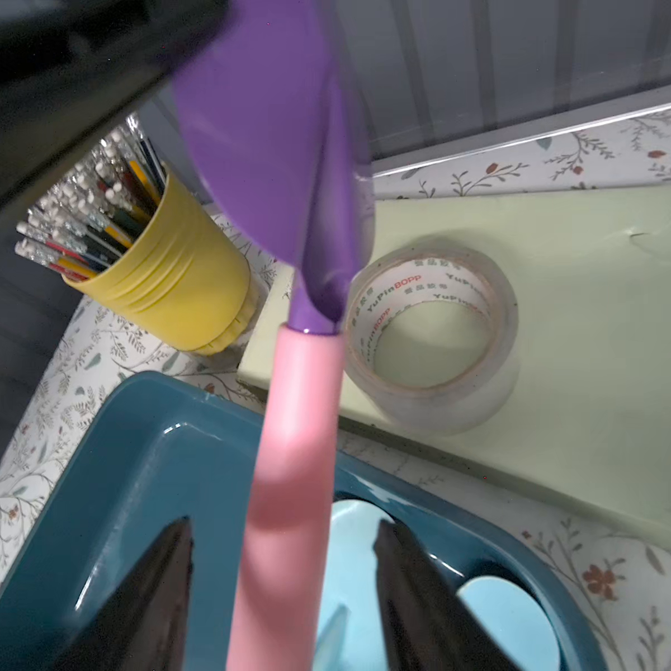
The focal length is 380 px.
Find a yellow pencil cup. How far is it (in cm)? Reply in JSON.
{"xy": [178, 285], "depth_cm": 28.5}
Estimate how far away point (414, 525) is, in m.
0.224
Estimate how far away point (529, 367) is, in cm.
21.0
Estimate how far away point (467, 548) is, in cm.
19.2
